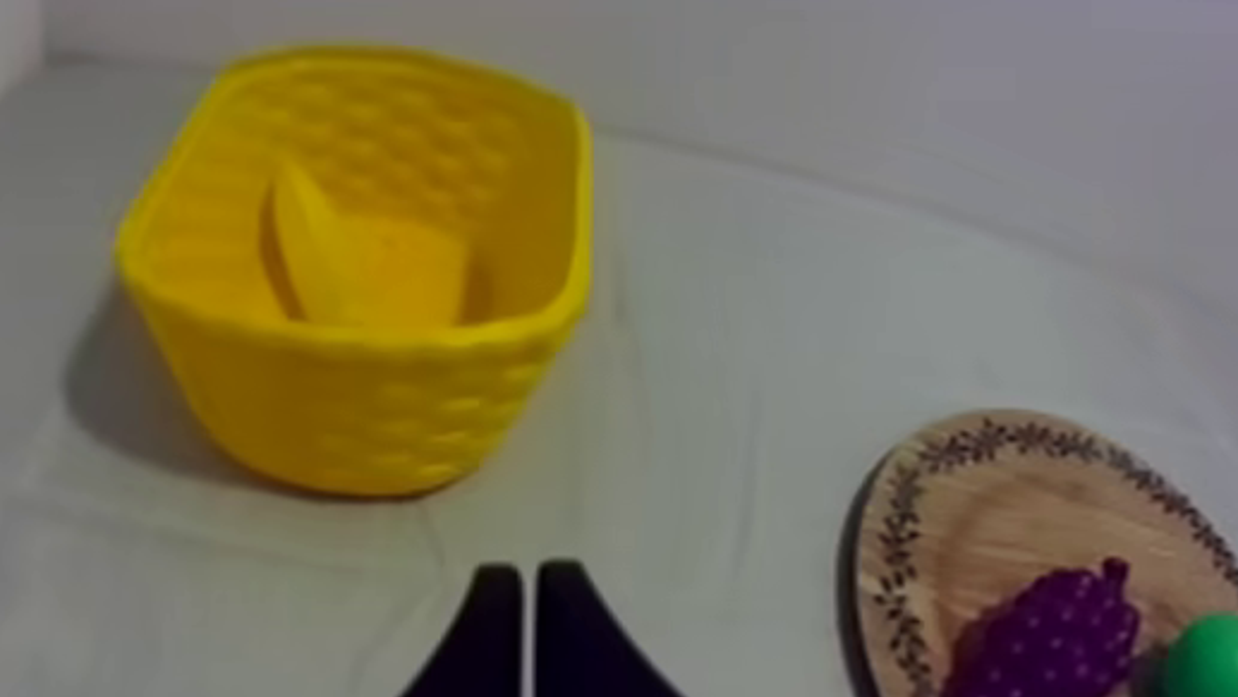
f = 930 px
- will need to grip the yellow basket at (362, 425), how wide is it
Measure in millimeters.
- roughly 184 millimetres
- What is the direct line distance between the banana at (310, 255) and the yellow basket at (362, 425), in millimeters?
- roughly 181 millimetres
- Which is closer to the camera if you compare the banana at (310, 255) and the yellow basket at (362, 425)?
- the yellow basket
